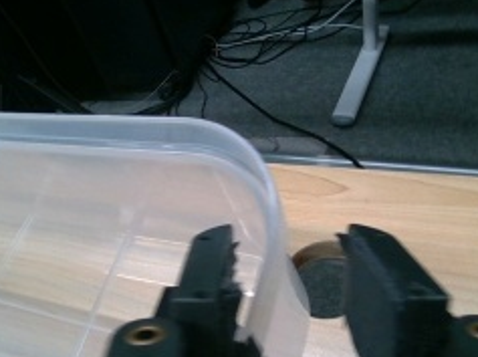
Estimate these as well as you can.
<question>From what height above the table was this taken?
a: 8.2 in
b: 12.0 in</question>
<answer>a: 8.2 in</answer>
